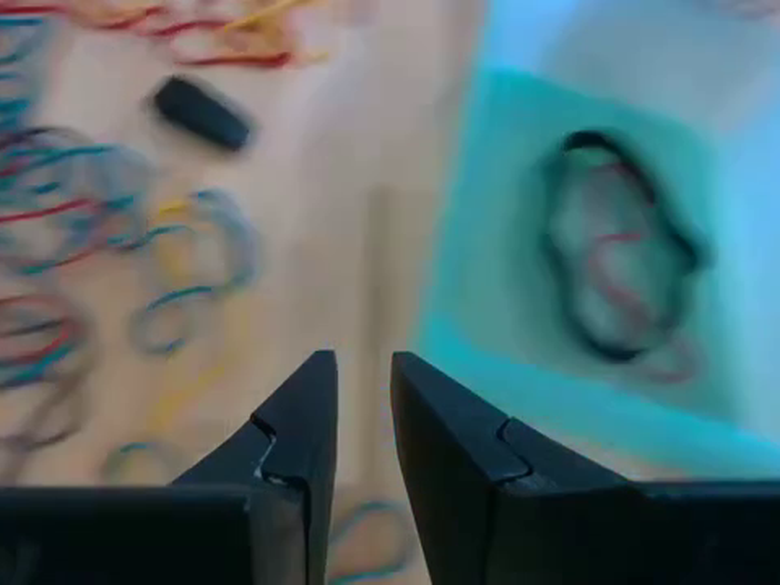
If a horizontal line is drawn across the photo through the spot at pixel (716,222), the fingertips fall below it.
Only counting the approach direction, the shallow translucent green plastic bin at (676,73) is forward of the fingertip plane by 26.0 cm.
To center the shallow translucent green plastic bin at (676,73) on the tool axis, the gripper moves 20.9 cm to the right and 6.7 cm up.
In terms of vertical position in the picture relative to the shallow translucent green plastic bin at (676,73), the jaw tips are further down.
